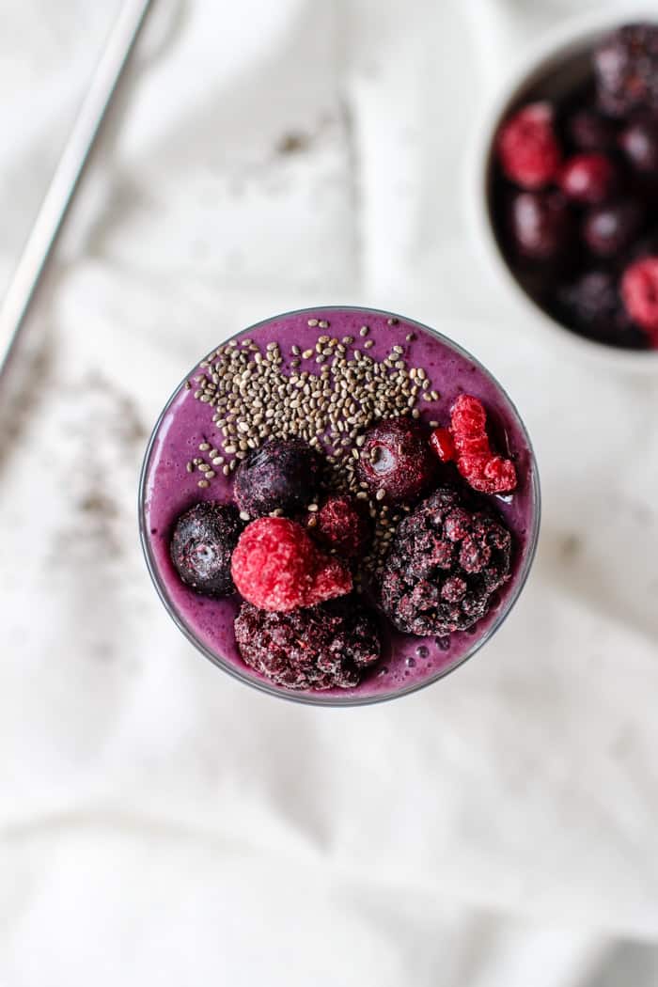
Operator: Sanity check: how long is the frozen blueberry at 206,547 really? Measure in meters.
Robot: 0.017 m.
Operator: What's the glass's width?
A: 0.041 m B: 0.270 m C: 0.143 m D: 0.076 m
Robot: D
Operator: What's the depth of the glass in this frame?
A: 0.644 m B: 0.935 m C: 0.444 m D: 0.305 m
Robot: D
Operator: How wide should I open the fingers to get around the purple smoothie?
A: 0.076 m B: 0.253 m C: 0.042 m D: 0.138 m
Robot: A
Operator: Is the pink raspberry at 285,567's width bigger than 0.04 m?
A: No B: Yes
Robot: A
